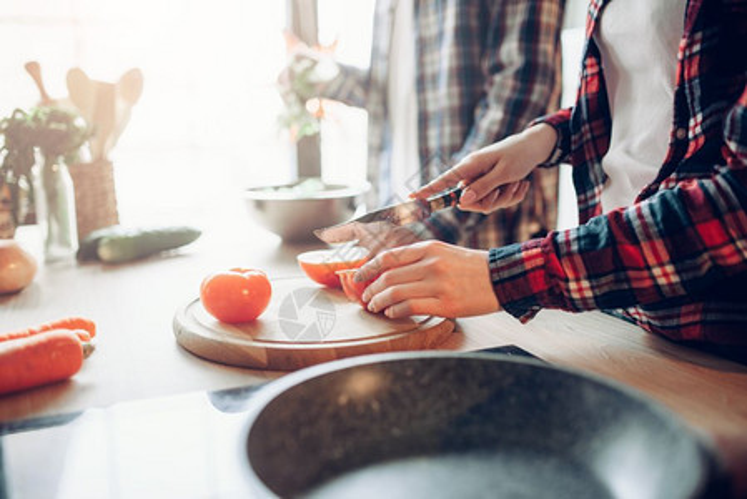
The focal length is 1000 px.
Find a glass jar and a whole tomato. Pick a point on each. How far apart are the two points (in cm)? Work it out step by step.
Glass jar: pixel (55, 208), depth ~ 168.1 cm
Whole tomato: pixel (235, 295), depth ~ 121.5 cm
Offset in the image plane ~ 38.9 cm
Depth offset = 168.1 - 121.5 = 46.6 cm
Distance = sqrt(offset in the image plane**2 + depth offset**2) = sqrt(38.9**2 + 46.6**2) = 60.7 cm
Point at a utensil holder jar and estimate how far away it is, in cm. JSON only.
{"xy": [93, 195], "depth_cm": 172.2}
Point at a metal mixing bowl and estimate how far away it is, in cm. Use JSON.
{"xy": [303, 207], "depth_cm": 170.9}
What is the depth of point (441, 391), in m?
0.952
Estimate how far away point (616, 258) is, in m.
1.105
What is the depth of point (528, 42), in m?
1.733
